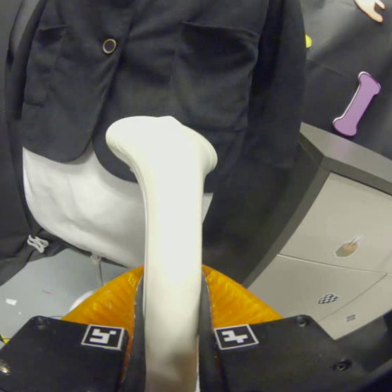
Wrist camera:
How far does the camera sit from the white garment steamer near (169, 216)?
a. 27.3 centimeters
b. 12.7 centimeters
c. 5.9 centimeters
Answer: b
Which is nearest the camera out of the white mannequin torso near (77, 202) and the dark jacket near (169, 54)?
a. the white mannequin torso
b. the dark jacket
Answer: b
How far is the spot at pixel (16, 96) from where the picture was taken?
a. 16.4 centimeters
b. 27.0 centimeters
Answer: b
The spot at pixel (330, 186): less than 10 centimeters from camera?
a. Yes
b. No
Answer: b
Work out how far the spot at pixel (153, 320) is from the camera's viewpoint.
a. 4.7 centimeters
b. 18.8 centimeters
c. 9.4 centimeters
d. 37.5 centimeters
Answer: c
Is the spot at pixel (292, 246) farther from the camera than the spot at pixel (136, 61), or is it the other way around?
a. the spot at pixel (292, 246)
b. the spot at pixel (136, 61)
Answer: a
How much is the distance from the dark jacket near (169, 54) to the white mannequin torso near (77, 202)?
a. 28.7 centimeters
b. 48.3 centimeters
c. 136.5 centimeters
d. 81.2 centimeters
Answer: a
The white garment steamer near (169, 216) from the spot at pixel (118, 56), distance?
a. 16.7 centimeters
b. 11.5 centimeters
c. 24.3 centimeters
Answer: c
